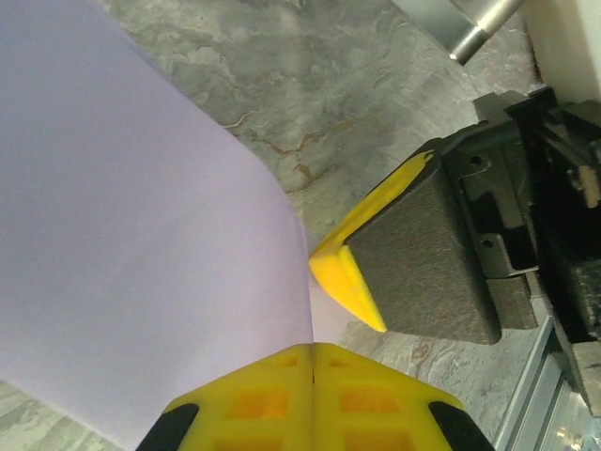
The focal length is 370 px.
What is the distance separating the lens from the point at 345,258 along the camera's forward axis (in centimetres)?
11.9

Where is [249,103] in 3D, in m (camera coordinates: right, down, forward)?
(-0.022, -0.049, 0.147)

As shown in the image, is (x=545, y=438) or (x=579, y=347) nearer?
(x=579, y=347)

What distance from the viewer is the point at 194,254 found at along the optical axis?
0.429 ft

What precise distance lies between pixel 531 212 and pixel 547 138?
20mm

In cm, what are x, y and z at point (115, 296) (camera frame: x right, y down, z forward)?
(-6.0, 2.2, 11.6)

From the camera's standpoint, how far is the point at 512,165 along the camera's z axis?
9.7 cm

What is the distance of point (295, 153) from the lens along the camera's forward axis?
6.18 inches

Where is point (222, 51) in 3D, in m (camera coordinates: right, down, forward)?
(-0.032, -0.068, 0.143)

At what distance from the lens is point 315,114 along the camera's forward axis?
0.164m

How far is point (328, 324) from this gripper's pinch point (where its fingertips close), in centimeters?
6.7

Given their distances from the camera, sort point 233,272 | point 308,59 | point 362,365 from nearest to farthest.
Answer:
point 362,365
point 233,272
point 308,59

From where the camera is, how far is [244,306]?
0.457 ft

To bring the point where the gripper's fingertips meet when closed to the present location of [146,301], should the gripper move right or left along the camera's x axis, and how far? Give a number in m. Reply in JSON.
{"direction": "left", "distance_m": 0.054}

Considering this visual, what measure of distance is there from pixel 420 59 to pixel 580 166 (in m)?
0.156

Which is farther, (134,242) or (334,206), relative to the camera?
(334,206)

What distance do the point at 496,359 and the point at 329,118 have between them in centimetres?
17.8

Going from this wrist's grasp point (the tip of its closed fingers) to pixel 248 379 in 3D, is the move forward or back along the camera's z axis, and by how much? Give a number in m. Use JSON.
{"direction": "back", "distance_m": 0.020}

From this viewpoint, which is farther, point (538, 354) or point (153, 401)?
point (538, 354)

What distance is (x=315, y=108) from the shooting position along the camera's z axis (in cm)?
16.5

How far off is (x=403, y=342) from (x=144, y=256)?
0.128 metres

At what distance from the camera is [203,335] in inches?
5.13

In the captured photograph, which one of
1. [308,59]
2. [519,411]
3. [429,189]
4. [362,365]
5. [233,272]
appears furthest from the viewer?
[519,411]

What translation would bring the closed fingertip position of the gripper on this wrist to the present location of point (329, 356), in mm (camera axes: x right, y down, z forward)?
(4, -6, -11)

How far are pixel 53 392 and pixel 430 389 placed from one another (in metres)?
0.105

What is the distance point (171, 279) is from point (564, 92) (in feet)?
0.433

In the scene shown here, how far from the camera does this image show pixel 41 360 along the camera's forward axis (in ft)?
0.343
